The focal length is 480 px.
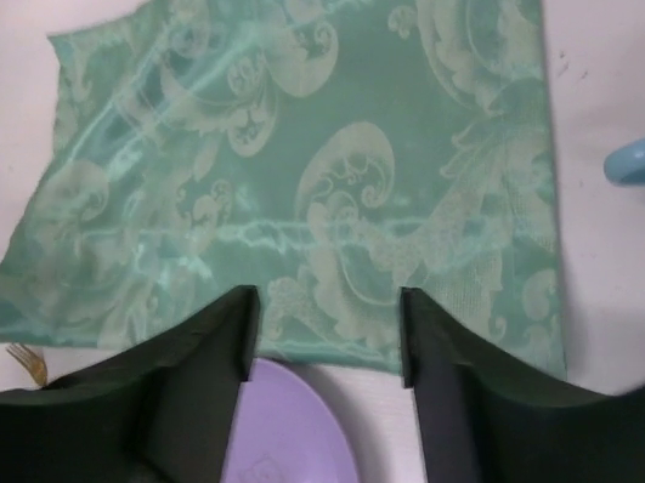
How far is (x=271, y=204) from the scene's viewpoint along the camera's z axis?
1.351 feet

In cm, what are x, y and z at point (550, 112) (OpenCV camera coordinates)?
(15.7, -8.9, 31.7)

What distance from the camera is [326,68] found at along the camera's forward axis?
0.40 metres

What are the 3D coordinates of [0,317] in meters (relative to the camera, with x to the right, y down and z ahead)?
(-0.315, 0.074, 0.479)

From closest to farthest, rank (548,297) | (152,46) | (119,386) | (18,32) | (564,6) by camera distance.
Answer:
(119,386), (548,297), (564,6), (152,46), (18,32)

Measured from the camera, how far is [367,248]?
0.36 meters

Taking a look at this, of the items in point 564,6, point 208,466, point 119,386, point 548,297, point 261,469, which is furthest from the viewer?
point 261,469

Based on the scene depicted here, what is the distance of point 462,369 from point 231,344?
0.07m

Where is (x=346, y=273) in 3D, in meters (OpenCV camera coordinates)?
(0.019, 0.025, 0.365)

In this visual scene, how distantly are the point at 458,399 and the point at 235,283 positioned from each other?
1.155ft

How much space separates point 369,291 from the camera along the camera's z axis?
35.1 cm

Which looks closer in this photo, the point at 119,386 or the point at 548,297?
the point at 119,386

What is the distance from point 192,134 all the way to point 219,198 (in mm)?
77

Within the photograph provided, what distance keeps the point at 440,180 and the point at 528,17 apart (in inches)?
5.18

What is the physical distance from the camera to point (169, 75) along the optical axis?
494 mm

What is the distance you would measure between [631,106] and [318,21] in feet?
0.84

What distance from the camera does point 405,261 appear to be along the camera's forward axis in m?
0.35

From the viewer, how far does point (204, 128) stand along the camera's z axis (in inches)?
18.12

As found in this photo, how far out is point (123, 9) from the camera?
1.805 feet

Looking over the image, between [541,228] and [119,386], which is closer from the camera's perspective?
[119,386]

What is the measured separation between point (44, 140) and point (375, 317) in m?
0.49

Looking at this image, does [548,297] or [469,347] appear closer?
[469,347]

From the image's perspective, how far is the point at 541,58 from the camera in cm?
32.3
